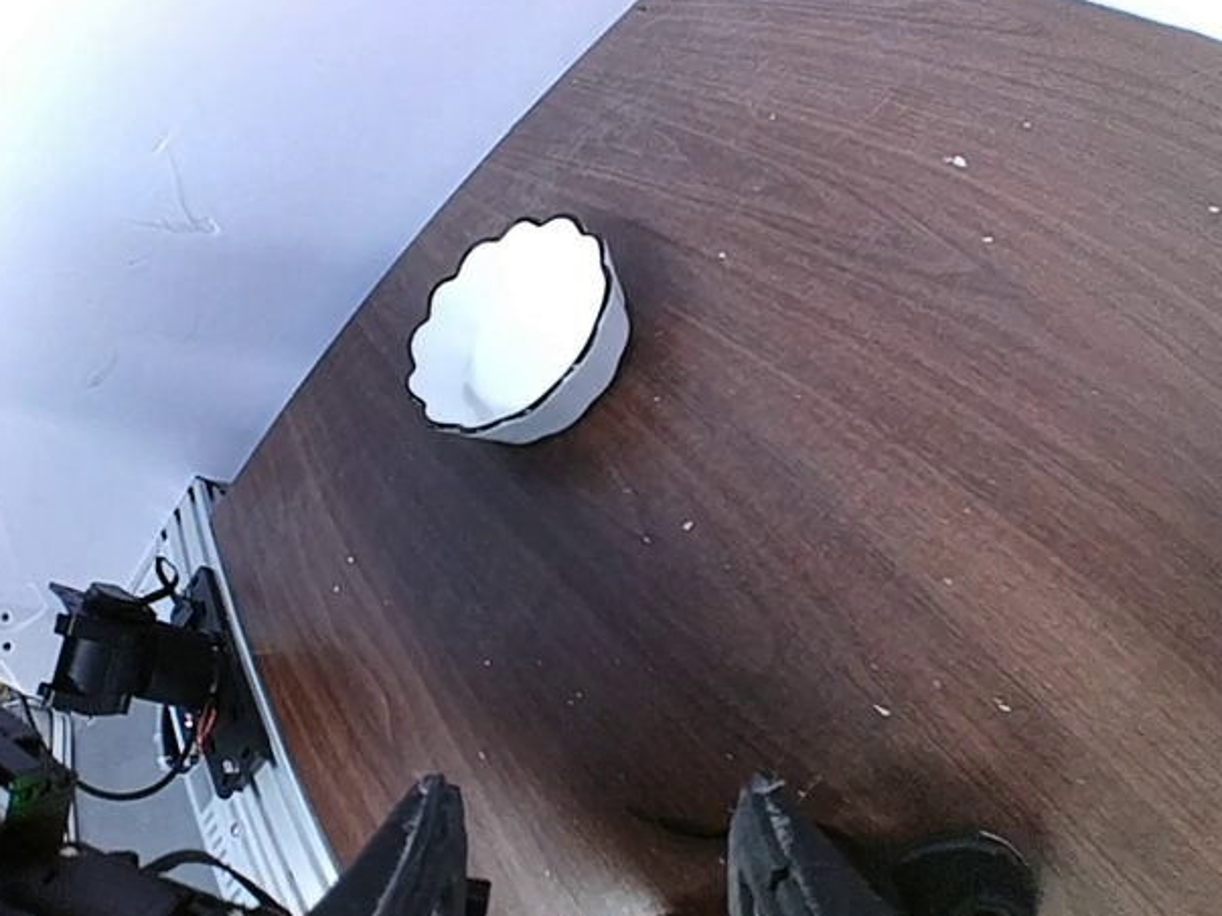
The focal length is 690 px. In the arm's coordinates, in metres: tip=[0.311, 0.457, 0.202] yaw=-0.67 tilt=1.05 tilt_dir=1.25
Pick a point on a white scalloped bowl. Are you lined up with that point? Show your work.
White scalloped bowl: pixel (521, 341)
Where the gripper would land if lowered vertically: (844, 789)
Gap right in the image ≈ -0.143 m
Gap up in the image ≈ 0.261 m
Image right, in the arm's axes = (cos(yaw), sin(yaw)) = (cos(-0.67), sin(-0.67)) = (0.784, -0.621)
Image up, in the arm's axes = (-sin(yaw), cos(yaw)) = (0.621, 0.784)
Move = gap right · image right + gap up · image up = -0.143 · (0.784, -0.621) + 0.261 · (0.621, 0.784) = (0.050, 0.293) m
Target = tip + move = (0.311, 0.457) + (0.050, 0.293) = (0.361, 0.750) m
Distance to move = √(0.050² + 0.293²) = 0.297 m
Lined up (within 0.02 m)? 0.297 ≥ 0.02, so no
